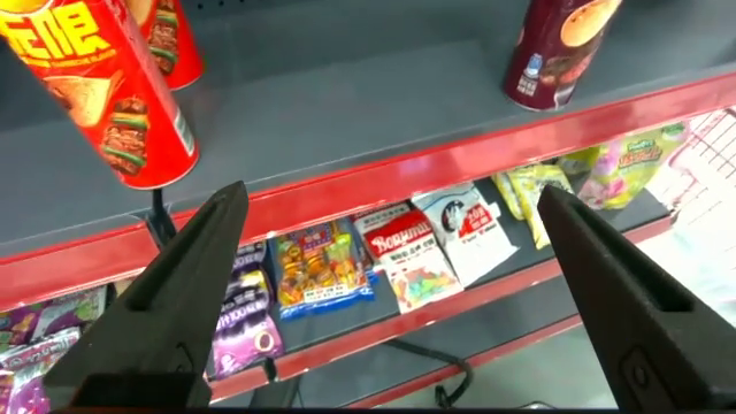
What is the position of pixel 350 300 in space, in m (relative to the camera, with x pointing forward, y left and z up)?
(0.657, 0.030, -0.148)

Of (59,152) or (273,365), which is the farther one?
(273,365)

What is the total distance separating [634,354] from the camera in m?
0.085

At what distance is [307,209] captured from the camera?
312 millimetres

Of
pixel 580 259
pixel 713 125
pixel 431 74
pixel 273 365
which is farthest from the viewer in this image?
pixel 713 125

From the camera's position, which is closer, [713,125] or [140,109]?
[140,109]

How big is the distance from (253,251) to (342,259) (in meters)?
0.169

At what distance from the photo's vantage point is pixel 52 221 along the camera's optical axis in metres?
0.275

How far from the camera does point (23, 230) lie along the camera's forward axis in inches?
10.64

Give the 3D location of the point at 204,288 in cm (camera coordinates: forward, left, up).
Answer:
(9.1, 3.9, -1.7)

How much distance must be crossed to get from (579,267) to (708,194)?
1489 mm

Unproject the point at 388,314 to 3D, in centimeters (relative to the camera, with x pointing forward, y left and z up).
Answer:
(66.3, -3.7, -17.4)

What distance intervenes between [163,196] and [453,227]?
1.772 feet

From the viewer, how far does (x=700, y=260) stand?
131.2cm

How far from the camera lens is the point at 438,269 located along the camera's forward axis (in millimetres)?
696

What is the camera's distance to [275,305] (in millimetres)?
655

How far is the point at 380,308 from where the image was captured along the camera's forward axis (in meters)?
0.667

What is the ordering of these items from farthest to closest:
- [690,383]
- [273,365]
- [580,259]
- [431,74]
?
[273,365], [431,74], [580,259], [690,383]

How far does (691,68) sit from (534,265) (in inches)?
16.62

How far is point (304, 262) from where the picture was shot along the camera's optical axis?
67.9 centimetres

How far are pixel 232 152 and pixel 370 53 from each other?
195mm

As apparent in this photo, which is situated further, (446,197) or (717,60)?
(446,197)

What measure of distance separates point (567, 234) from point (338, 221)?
625 millimetres
